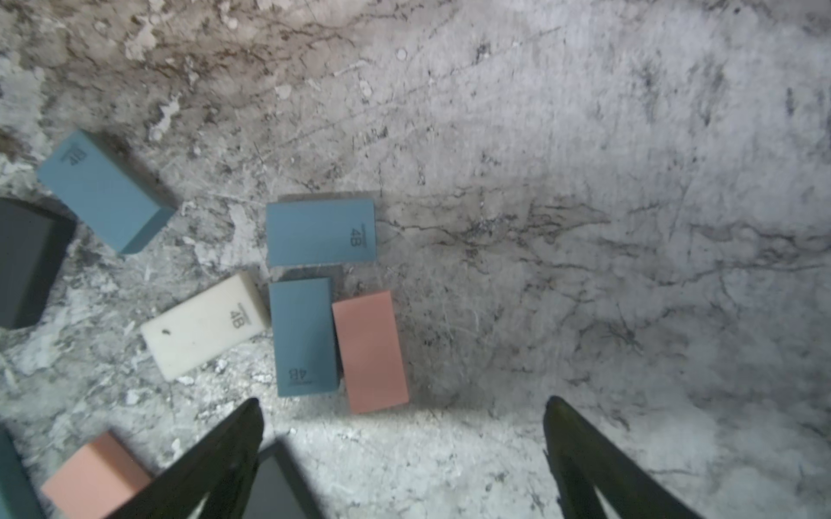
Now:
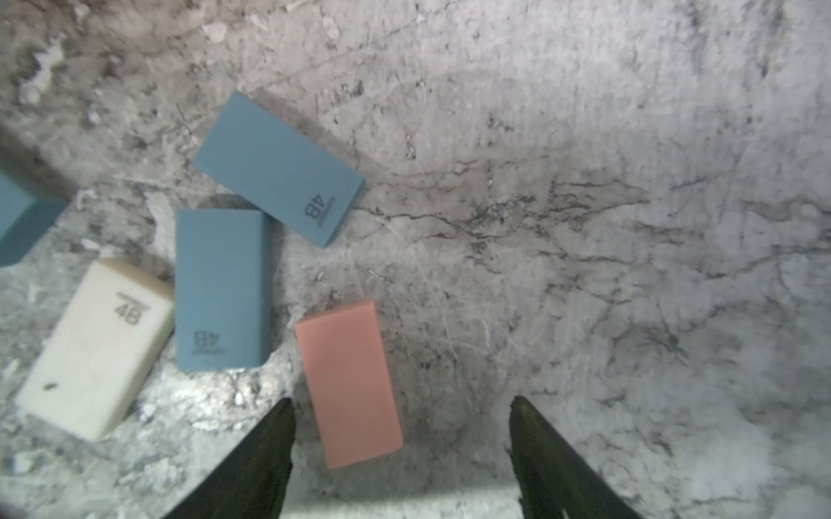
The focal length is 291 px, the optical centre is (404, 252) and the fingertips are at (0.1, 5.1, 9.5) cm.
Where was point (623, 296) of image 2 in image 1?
[588, 297]
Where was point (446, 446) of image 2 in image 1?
[442, 408]
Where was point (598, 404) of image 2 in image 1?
[567, 383]
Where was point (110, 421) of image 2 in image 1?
[194, 371]
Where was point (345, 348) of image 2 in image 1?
[368, 323]
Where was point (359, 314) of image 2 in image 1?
[378, 300]
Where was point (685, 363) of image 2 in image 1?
[640, 354]
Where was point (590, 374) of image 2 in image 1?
[560, 358]
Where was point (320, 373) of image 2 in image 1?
[349, 341]
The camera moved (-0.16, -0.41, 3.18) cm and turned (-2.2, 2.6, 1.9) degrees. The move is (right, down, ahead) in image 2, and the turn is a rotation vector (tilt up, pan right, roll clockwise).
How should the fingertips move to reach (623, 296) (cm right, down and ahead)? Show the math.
Match in image 1: (588, 297)
Lens distortion: small
Without the rotation = (588, 297) rotated by (2.2, -2.6, -1.9) degrees = (570, 279)
Parallax in x = 570 − 623 = -53 px
Pixels from centre = 570 − 404 = 166 px
Depth = (focal length × move right − pixels from centre × move ahead) / parallax = (291 × (-0.16) − 166 × 3.18) / (-53) = (-46.56 − 527.88) / (-53) = -574.44 / (-53) = 10.8 cm
Right of the camera = (x − centre x) × depth / focal length = (623 − 404) × 10.8 / 291 = 8.1 cm
Down from the camera = (y − centre y) × depth / focal length = (296 − 252) × 10.8 / 291 = 1.6 cm
Offset = (right, down, depth) − fingertips = (8.1, 1.6, 10.8) − (0.1, 5.1, 9.5) = (8.0, -3.5, 1.3) cm
Would closing now pinch that exact spot? no
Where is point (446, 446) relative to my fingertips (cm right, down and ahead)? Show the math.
Match in image 1: (442, 408)
Lens distortion: small
Without the rotation = (442, 408) rotated by (2.2, -2.6, -1.9) degrees = (433, 392)
Parallax in y = 392 − 446 = -54 px
Pixels from centre = 392 − 252 = 140 px
Depth = (focal length × move down − pixels from centre × move ahead) / parallax = (291 × (-0.41) − 140 × 3.18) / (-54) = (-119.31 − 445.2) / (-54) = -564.51 / (-54) = 10.5 cm
Right of the camera ≈ 1.5 cm
Down from the camera ≈ 6.6 cm
Offset = (right, down, depth) − fingertips = (1.5, 6.6, 10.5) − (0.1, 5.1, 9.5) = (1.4, 1.5, 1.0) cm
Would closing now pinch that exact spot? maybe
